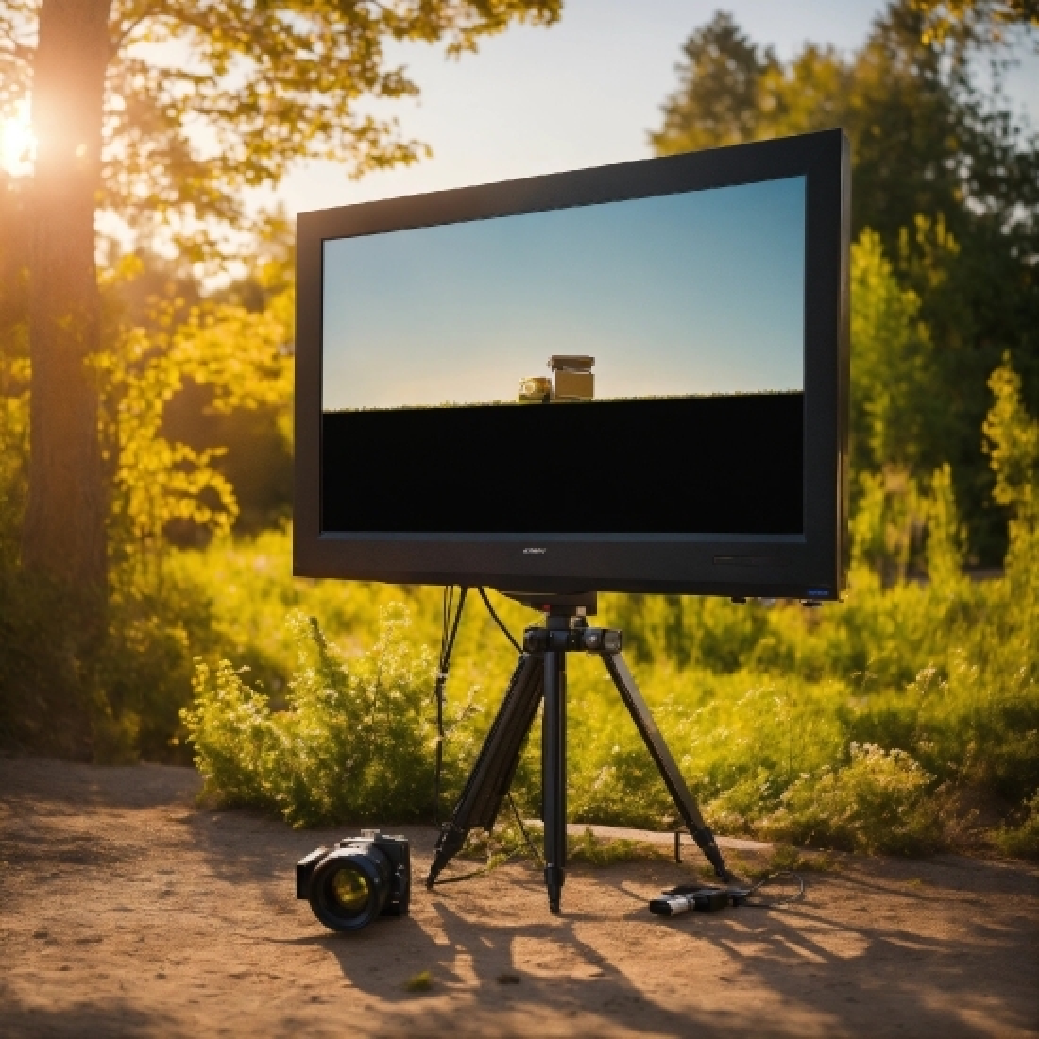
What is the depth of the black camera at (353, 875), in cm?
412.5
